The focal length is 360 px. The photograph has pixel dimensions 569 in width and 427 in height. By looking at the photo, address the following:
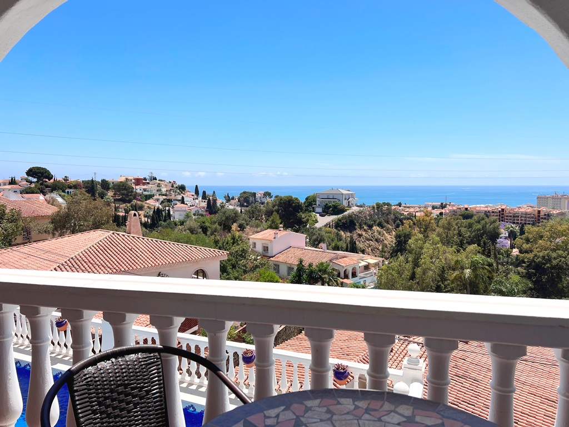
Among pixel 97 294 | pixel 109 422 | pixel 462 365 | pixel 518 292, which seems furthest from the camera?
pixel 518 292

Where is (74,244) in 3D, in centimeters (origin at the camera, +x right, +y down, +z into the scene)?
(-719, 105, 1225)

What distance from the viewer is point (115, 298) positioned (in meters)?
0.90

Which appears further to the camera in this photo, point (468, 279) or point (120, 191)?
point (120, 191)

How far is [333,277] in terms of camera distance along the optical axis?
76.4ft

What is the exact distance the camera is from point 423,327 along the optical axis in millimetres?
753

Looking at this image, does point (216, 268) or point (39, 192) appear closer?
point (216, 268)

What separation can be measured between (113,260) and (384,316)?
1223cm

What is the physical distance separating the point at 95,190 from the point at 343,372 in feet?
104

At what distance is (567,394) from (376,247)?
111 ft

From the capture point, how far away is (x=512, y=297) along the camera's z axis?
2.65 ft

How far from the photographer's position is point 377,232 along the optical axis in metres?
34.2

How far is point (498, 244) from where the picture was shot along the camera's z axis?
25422 millimetres

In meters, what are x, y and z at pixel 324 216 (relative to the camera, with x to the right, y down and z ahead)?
(4.52, 0.34, 40.19)

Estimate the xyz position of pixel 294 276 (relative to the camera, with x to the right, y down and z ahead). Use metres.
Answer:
(0.64, 4.17, 23.70)

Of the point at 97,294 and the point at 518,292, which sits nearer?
the point at 97,294

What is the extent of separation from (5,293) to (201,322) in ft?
1.88

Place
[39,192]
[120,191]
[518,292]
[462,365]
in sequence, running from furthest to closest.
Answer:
[120,191], [39,192], [518,292], [462,365]

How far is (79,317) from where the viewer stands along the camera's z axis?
94 centimetres

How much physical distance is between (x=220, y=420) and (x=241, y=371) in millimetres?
2131

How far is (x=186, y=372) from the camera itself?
3.02 metres

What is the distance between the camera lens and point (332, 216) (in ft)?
130

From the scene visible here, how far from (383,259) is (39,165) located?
1140 inches
